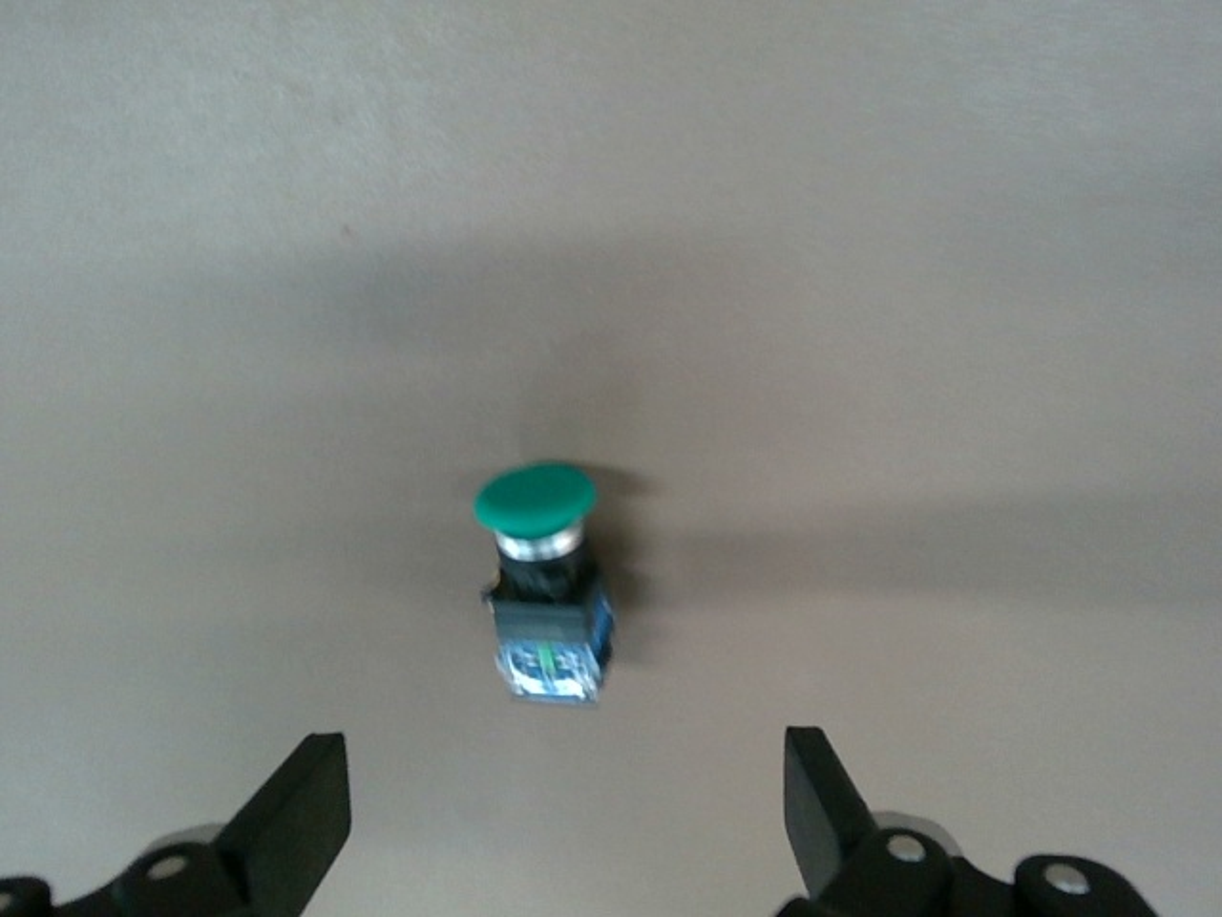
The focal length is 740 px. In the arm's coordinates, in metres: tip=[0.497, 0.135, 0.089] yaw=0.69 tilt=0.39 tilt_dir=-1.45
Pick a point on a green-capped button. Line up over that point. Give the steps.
Green-capped button: at (531, 501)
Going straight down, the gripper lands at: (648, 533)
Error right in the image ≈ -0.032 m
Error up in the image ≈ 0.021 m
Image right, in the arm's axes = (cos(yaw), sin(yaw)) = (cos(0.69), sin(0.69)) = (0.771, 0.637)
Image up, in the arm's axes = (-sin(yaw), cos(yaw)) = (-0.637, 0.771)
Move = error right * image right + error up * image up = -0.032 * (0.771, 0.637) + 0.021 * (-0.637, 0.771) = (-0.038, -0.004) m
Target = tip + move = (0.497, 0.135) + (-0.038, -0.004) = (0.459, 0.131) m
Length of the move = sqrt((-0.038)^2 + (-0.004)^2) = 0.038 m
Lined up to begin with (within 0.02 m)? 0.038 >= 0.02, so no
